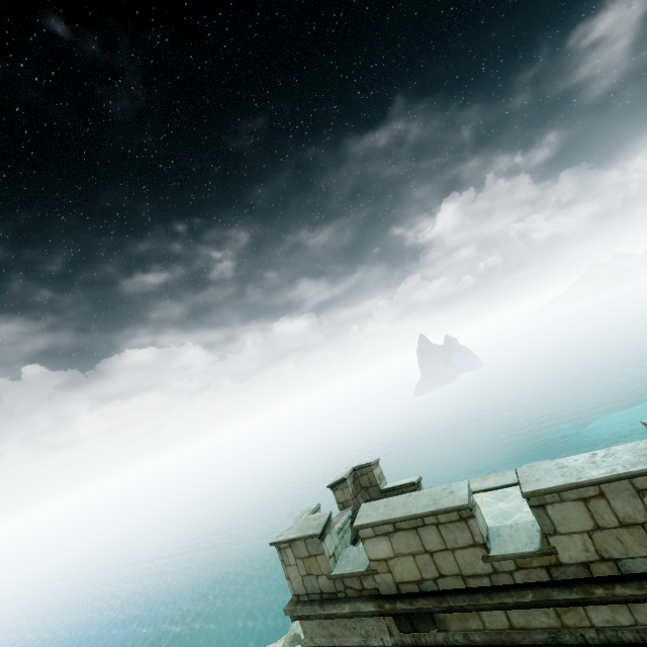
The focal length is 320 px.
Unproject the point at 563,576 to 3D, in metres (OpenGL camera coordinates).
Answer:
(3.42, -3.61, -4.61)

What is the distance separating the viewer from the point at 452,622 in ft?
17.4

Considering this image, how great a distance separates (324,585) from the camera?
21.1ft

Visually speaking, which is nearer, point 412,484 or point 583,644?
point 583,644

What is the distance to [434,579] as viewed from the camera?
5.43m

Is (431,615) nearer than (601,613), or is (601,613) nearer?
(601,613)

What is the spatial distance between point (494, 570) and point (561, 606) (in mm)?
846

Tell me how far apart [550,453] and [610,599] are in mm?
79418

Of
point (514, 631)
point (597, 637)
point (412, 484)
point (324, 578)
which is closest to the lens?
point (597, 637)

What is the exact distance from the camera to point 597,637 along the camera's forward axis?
14.5 ft

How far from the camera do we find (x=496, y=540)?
5.22 m

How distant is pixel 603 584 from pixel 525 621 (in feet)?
4.29

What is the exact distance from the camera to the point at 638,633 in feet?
13.9

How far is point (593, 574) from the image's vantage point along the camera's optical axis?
4.45 metres

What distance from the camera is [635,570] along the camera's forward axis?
425cm

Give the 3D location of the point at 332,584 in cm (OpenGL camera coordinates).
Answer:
(17, -513, -636)

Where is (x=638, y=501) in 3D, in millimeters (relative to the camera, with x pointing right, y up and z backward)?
(4118, -2333, -4230)

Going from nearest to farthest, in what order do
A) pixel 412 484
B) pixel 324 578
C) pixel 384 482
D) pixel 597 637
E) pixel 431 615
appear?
pixel 597 637 → pixel 431 615 → pixel 324 578 → pixel 412 484 → pixel 384 482

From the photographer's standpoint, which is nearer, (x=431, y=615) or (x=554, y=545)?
(x=554, y=545)

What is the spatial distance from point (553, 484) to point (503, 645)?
2.84m

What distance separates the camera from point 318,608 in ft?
20.7

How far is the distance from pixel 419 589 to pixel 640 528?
3.40m

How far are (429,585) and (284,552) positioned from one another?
3005 millimetres
